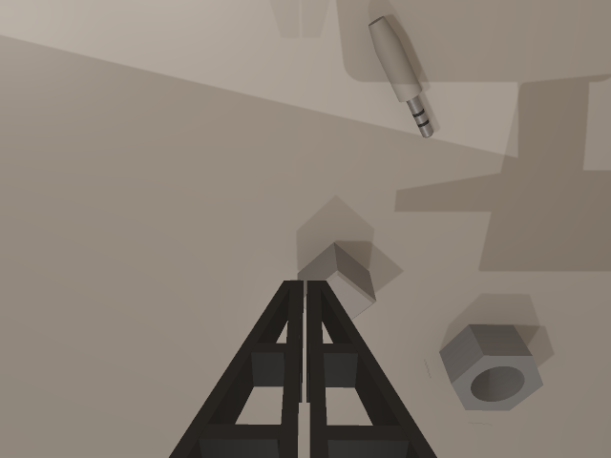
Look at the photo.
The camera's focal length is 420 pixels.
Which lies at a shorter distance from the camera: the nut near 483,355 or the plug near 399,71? plug
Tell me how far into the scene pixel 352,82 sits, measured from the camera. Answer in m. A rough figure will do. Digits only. 0.12
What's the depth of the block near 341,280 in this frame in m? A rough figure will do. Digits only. 0.14
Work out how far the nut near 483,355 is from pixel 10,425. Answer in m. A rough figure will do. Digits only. 0.22
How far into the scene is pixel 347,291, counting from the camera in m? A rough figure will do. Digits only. 0.14
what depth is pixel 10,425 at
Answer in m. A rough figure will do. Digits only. 0.20
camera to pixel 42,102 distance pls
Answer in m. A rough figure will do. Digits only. 0.12
